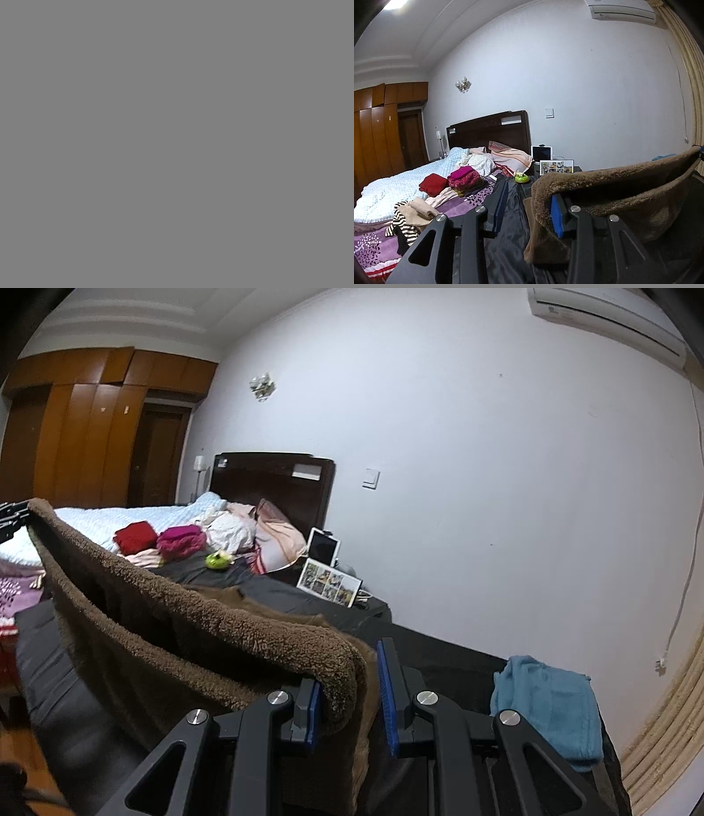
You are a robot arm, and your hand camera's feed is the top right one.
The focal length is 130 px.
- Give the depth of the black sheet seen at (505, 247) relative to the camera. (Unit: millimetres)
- 283 millimetres.
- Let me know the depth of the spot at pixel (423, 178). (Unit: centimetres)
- 110.8 centimetres.
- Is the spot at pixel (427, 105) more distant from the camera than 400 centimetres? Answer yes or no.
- No.
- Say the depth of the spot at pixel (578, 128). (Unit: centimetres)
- 119.7 centimetres.
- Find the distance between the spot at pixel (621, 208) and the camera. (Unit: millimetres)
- 86 millimetres.
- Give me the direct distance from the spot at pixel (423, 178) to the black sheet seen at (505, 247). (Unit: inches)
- 52.3 inches.
